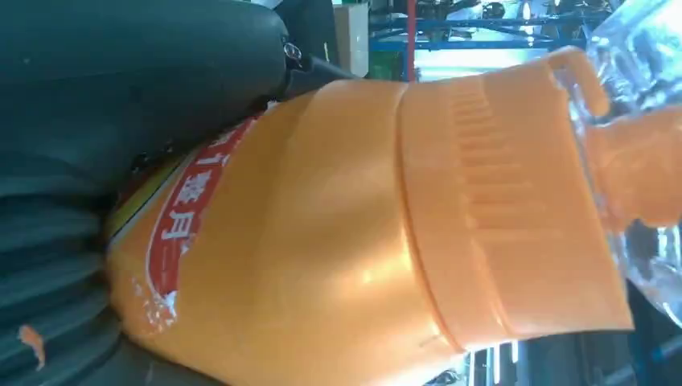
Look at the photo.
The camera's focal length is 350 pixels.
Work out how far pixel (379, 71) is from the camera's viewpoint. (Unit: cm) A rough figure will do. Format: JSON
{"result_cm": 215}
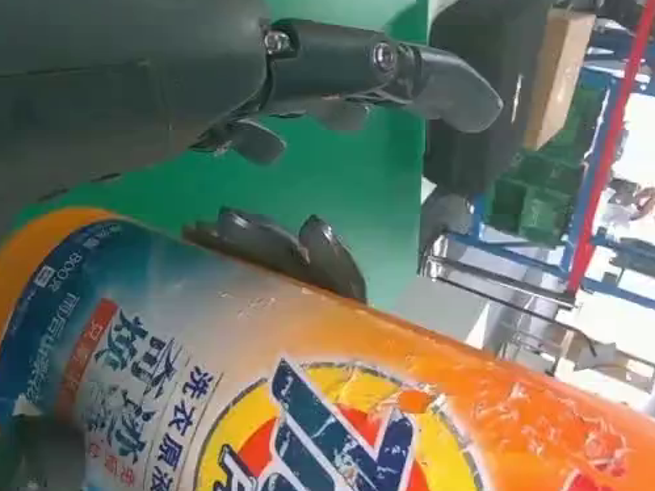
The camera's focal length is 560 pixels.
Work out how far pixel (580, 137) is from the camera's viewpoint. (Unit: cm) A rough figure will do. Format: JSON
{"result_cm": 207}
